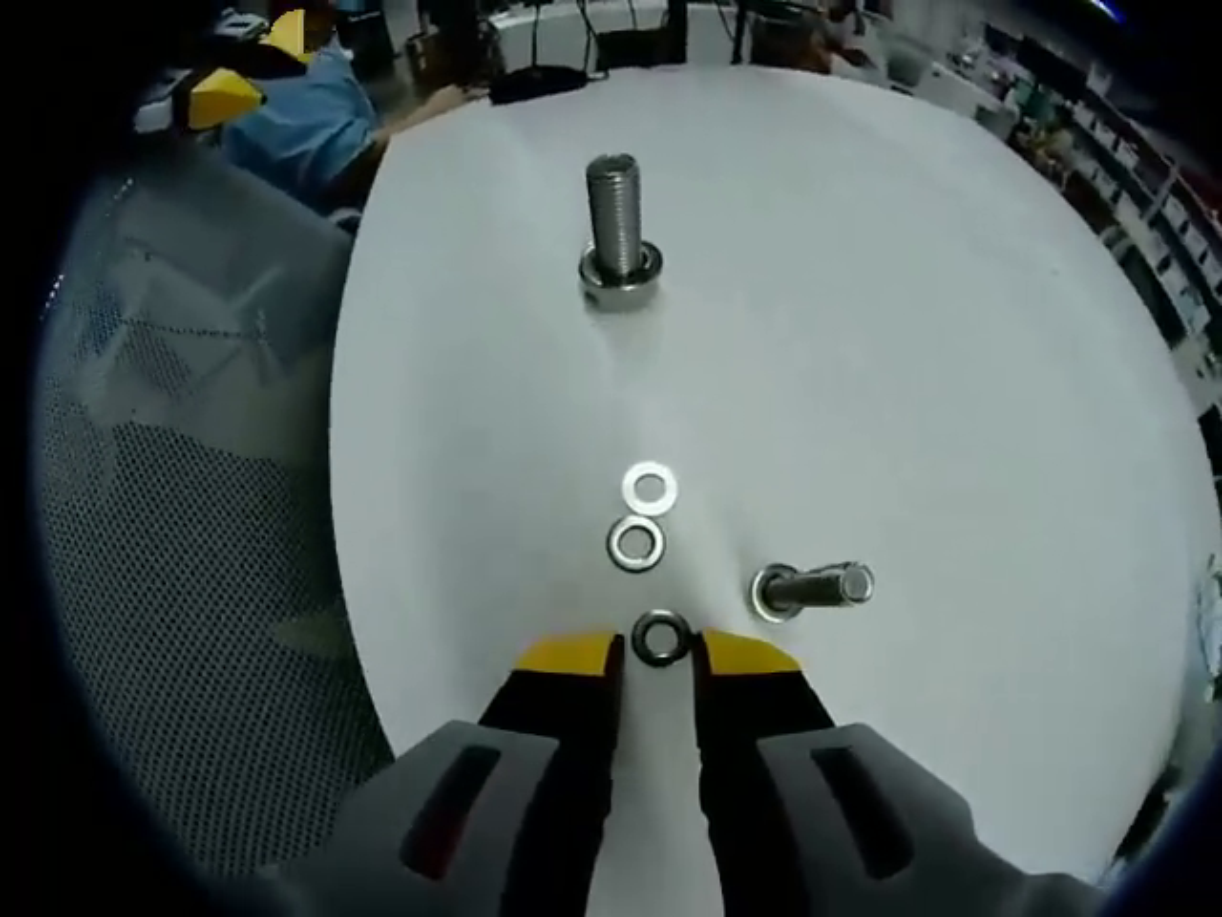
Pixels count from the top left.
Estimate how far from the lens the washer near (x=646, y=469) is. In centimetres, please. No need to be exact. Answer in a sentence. It's about 14 centimeters away.
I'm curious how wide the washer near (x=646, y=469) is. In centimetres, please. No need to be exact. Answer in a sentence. I'd say 2 centimeters.
